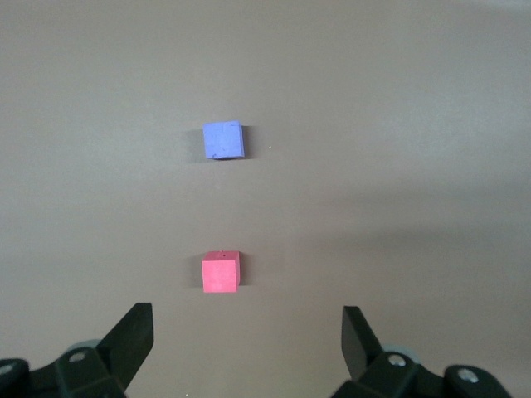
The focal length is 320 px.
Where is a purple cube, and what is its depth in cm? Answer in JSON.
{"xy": [224, 140], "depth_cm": 54.0}
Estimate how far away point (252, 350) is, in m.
0.643
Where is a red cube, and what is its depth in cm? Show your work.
Pixel: (221, 273)
Opposite edges: (220, 250), (220, 292)
Apparent size = 292 - 250 = 42 px
True size ≈ 7.7 cm
Distance = focal length · true size / apparent size = 320 · 7.7 / 42 = 58.7 cm
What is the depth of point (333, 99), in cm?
58.7
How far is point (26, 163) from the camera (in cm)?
60.5
